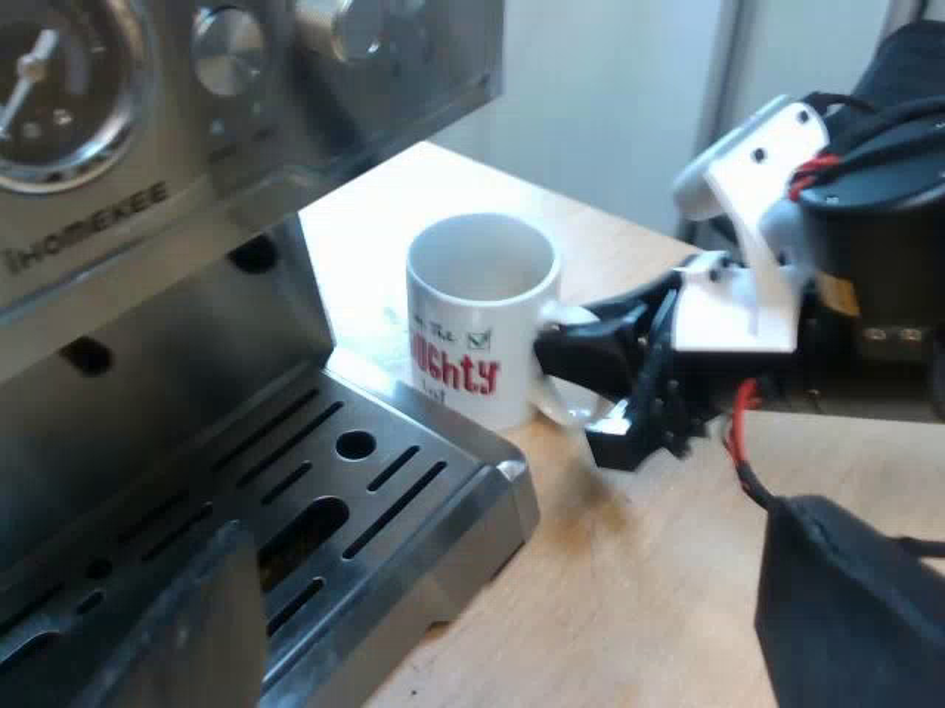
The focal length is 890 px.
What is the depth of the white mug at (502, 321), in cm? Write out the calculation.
Real span ≈ 11.9 cm
Endpoints: (496, 214), (508, 426)
Span in the image = √((508 - 496)² + (426 - 214)²) = 212 px
Depth = focal length · real span / span in the image = 890 · 11.9 / 212 = 50.0 cm
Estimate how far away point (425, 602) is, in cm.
37.1
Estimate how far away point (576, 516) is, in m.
0.455
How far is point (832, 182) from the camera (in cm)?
32.1
